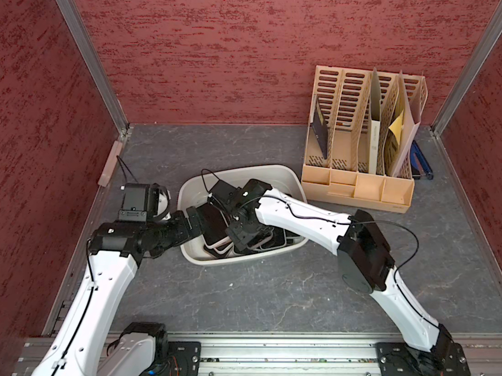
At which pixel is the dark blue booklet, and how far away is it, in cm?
(318, 125), 112.0 cm
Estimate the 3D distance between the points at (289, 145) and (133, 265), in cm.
75.9
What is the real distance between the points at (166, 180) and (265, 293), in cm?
48.3
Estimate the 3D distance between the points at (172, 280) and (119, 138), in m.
0.643
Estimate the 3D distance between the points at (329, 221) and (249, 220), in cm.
17.9
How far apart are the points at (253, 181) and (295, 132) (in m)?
0.583
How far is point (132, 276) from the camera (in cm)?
52.5
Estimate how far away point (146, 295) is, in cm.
84.9
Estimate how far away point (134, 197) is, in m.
0.598
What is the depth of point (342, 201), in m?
1.024
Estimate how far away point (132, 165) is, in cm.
112.5
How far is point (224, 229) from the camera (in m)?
0.834
